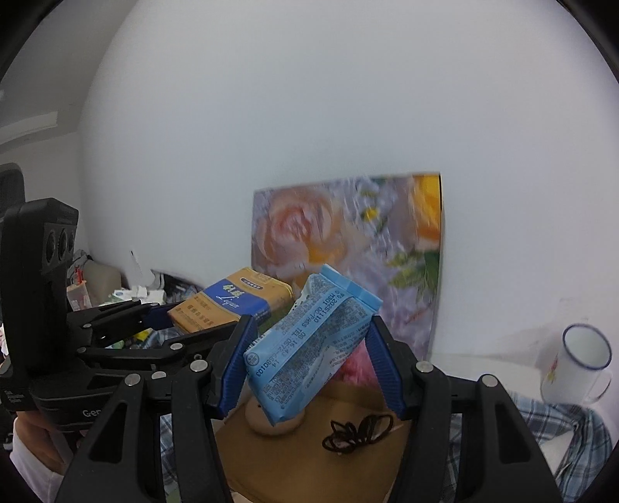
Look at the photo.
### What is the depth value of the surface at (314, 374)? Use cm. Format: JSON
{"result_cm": 9.3}

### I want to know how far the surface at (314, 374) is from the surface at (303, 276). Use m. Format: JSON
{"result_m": 0.250}

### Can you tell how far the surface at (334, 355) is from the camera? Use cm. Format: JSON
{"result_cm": 9.8}

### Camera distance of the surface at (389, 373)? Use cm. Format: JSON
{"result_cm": 7.8}

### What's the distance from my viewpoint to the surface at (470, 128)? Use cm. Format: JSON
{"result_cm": 22.7}

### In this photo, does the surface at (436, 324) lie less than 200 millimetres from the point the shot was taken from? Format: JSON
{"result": false}

